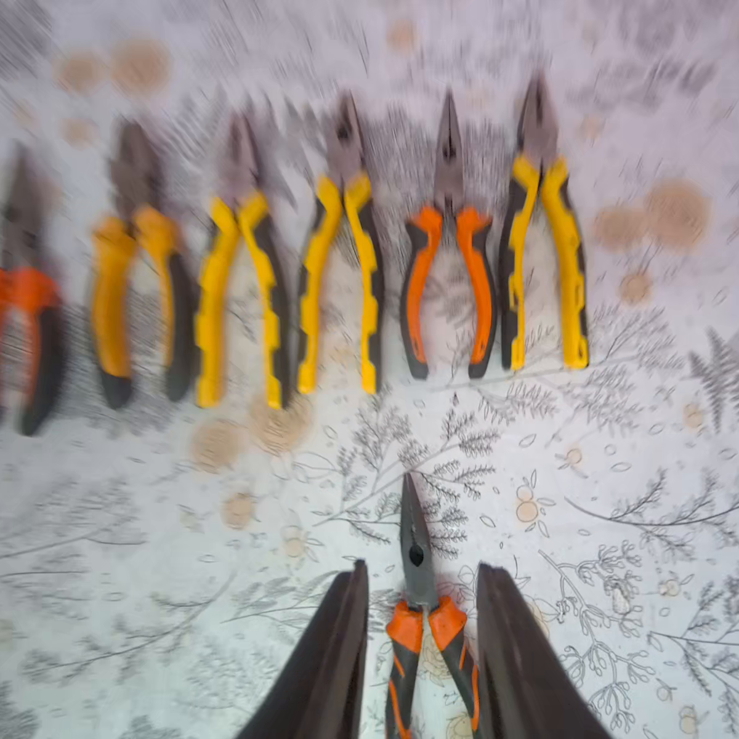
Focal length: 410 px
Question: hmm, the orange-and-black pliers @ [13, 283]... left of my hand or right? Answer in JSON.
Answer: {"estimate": "left"}

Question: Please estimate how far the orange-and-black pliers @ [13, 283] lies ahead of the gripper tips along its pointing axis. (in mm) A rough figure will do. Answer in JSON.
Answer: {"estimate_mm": 171}

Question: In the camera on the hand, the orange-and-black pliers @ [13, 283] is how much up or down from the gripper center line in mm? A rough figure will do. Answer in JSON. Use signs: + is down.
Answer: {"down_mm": -18}

